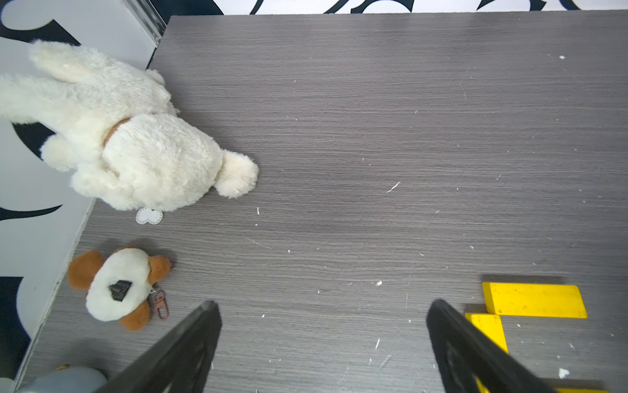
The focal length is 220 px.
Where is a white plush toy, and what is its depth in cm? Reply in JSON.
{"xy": [142, 160], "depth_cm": 22.4}
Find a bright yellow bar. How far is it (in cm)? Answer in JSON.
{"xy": [550, 300], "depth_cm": 23.3}
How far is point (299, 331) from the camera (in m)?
0.250
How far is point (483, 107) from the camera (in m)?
0.337
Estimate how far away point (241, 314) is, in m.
0.260
